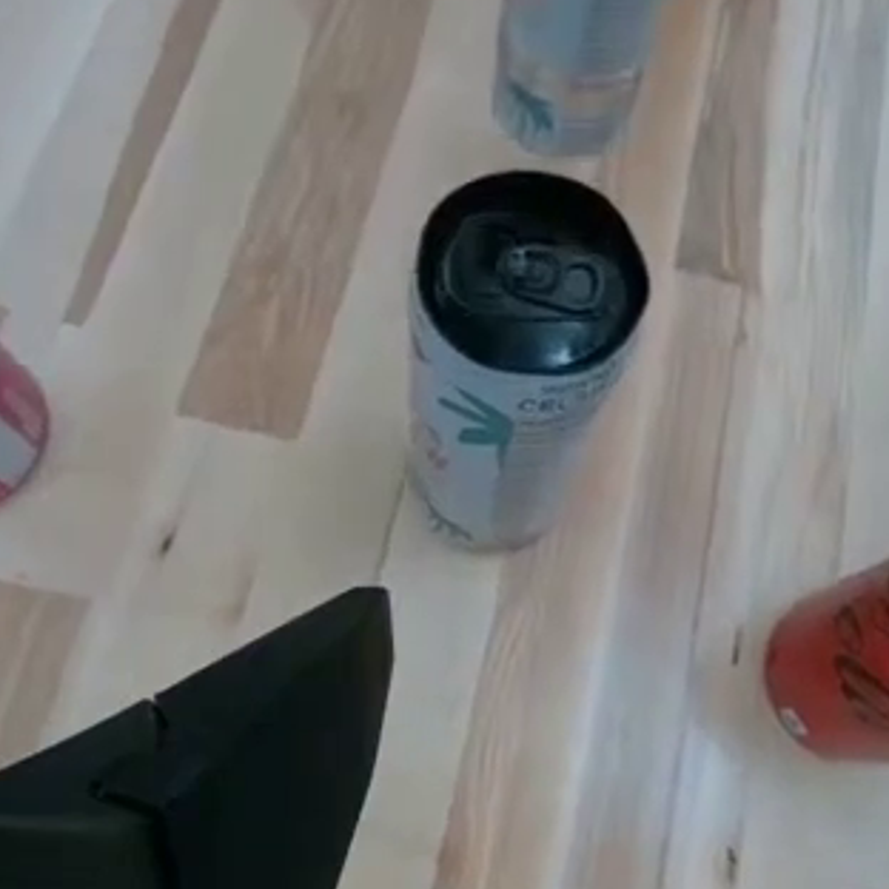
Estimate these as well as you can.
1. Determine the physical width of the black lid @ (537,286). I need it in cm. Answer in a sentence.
It measures about 5.3 cm.
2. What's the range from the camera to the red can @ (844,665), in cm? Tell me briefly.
Estimated at 28.1 cm.
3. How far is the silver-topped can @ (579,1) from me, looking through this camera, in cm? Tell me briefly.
Looks like 31.7 cm.
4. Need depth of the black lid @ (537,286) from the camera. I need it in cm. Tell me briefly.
Close to 21.4 cm.
